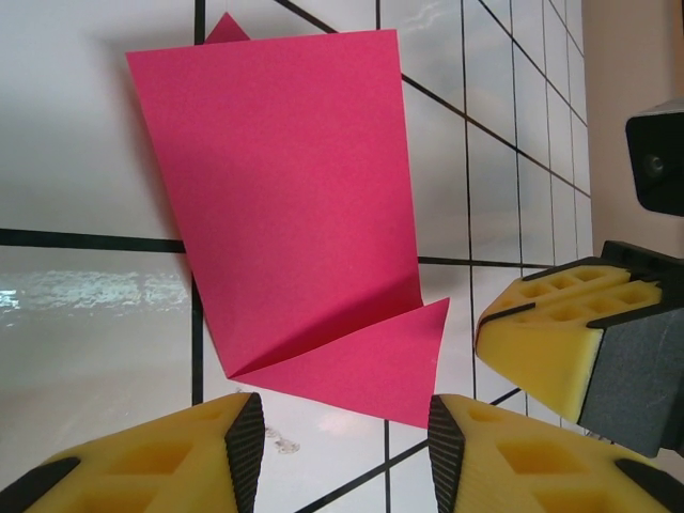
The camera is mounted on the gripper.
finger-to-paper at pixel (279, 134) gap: 9.0 cm.
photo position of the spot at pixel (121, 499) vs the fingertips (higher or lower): Lower.
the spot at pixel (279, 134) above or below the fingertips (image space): Above.
